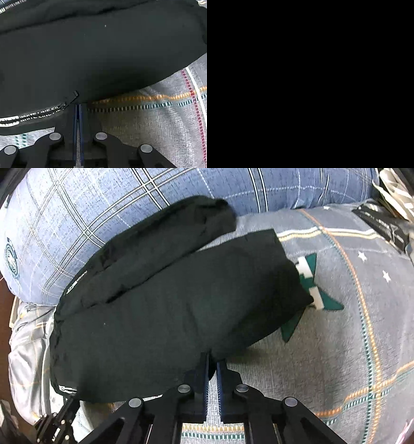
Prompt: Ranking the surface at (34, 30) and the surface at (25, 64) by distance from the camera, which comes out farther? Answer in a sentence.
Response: That's the surface at (34, 30).

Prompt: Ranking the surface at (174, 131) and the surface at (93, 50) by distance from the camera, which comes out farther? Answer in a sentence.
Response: That's the surface at (93, 50).

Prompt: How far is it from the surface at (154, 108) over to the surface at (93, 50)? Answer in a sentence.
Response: They're about 9.8 cm apart.

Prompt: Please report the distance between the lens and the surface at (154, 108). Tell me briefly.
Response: Estimated at 15.4 cm.

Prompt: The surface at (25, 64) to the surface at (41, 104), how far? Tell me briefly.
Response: About 6.1 cm.

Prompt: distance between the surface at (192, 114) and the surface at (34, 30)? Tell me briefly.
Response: Estimated: 24.4 cm.

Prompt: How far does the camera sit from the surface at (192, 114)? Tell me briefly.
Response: Estimated at 15.1 cm.

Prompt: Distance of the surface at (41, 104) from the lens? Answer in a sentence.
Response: Its depth is about 14.0 cm.

